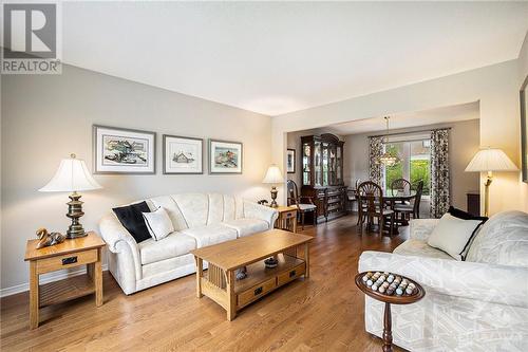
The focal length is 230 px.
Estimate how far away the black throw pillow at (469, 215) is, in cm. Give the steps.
Endpoints: (447, 209), (485, 221)
True size ≈ 39.2 cm
Apparent size = √((485 − 447)² + (221 − 209)²) = 40 px
Distance from the camera = focal length × true size ÷ apparent size = 230 × 39.2 ÷ 40 = 225.4 cm
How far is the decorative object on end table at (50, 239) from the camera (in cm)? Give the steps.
Endpoints: (37, 242), (65, 235)
True size ≈ 25.9 cm
Apparent size = √((65 − 37)² + (242 − 235)²) = 29 px
Distance from the camera = focal length × true size ÷ apparent size = 230 × 25.9 ÷ 29 = 205.4 cm
